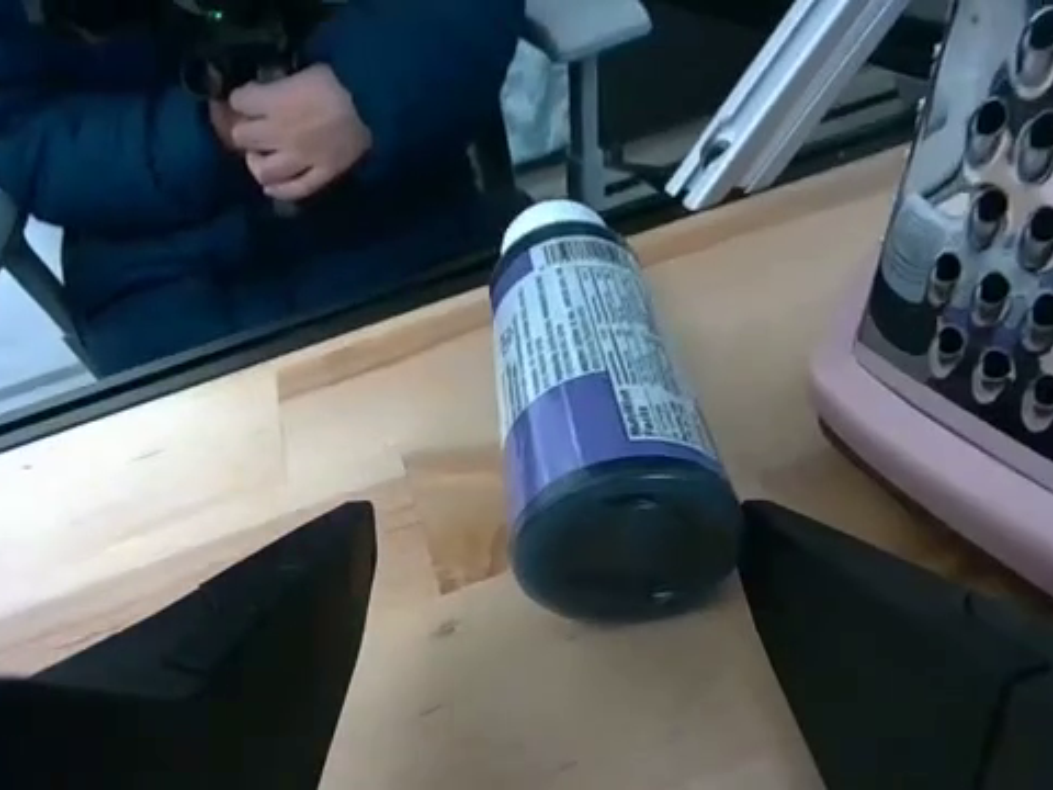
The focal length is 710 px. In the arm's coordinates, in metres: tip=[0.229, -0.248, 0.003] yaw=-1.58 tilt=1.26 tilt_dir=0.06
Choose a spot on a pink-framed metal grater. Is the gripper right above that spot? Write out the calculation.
Pink-framed metal grater: at (1027, 286)
Spot straight below the gripper: (561, 525)
Offset right in the image ≈ 0.062 m
Offset up in the image ≈ 0.001 m
Image right, in the arm's axes = (cos(yaw), sin(yaw)) = (cos(-1.58), sin(-1.58)) = (-0.009, -1.000)
Image up, in the arm's axes = (-sin(yaw), cos(yaw)) = (1.000, -0.009)
Move = offset right × image right + offset up × image up = 0.062 × (-0.009, -1.000) + 0.001 × (1.000, -0.009) = (0.000, -0.062) m
Target = tip + move = (0.229, -0.248) + (0.000, -0.062) = (0.229, -0.310) m
Length of the move = √(0.000² + (-0.062)²) = 0.062 m
Lined up (within 0.02 m)? 0.062 ≥ 0.02, so no
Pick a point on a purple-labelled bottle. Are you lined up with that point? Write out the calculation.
Purple-labelled bottle: at (604, 418)
Spot straight below the gripper: (561, 525)
Offset right in the image ≈ 0.010 m
Offset up in the image ≈ 0.003 m
Image right, in the arm's axes = (cos(yaw), sin(yaw)) = (cos(-1.58), sin(-1.58)) = (-0.009, -1.000)
Image up, in the arm's axes = (-sin(yaw), cos(yaw)) = (1.000, -0.009)
Move = offset right × image right + offset up × image up = 0.010 × (-0.009, -1.000) + 0.003 × (1.000, -0.009) = (0.003, -0.010) m
Target = tip + move = (0.229, -0.248) + (0.003, -0.010) = (0.232, -0.258) m
Length of the move = √(0.003² + (-0.010)²) = 0.010 m
Lined up (within 0.02 m)? 0.010 < 0.02, so yes
